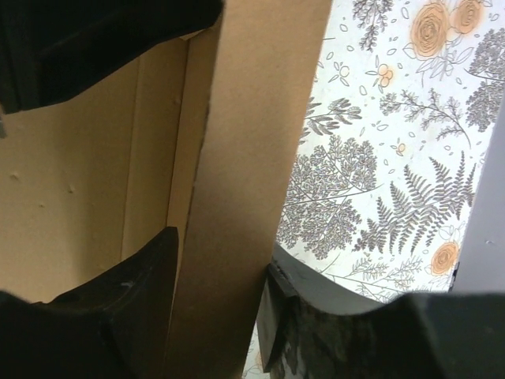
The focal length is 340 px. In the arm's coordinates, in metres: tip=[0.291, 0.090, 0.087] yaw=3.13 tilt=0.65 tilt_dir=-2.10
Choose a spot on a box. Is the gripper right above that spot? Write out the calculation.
Box: pixel (15, 213)
Spot straight below the gripper: (169, 183)
Gap right in the image ~ -0.090 m
Gap up in the image ~ -0.006 m
Image right, in the arm's axes = (cos(yaw), sin(yaw)) = (cos(3.13), sin(3.13)) = (-1.000, 0.012)
Image up, in the arm's axes = (-sin(yaw), cos(yaw)) = (-0.012, -1.000)
Move = gap right * image right + gap up * image up = -0.090 * (-1.000, 0.012) + (-0.006) * (-0.012, -1.000) = (0.090, 0.005) m
Goal = tip + move = (0.291, 0.090) + (0.090, 0.005) = (0.381, 0.095) m
Length of the move = sqrt(0.090**2 + 0.005**2) = 0.090 m
Lined up (within 0.02 m)? 0.090 >= 0.02, so no
